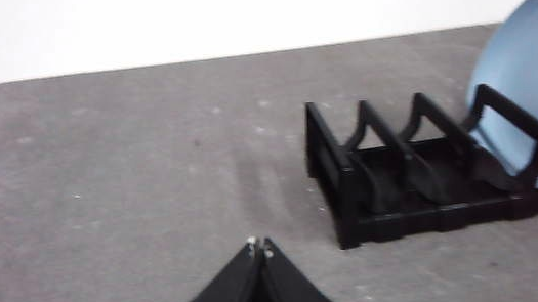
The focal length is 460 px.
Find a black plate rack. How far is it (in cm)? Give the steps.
Pixel: (391, 190)
Edges: (429, 99), (452, 229)
Apparent size = √((452 − 429)² + (229 − 99)²) = 132 px
Real size ≈ 11.7 cm
Depth = focal length × real size / apparent size = 460 × 11.7 / 132 = 40.8 cm
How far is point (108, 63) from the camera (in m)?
0.765
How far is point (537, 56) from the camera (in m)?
0.443
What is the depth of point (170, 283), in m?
0.358
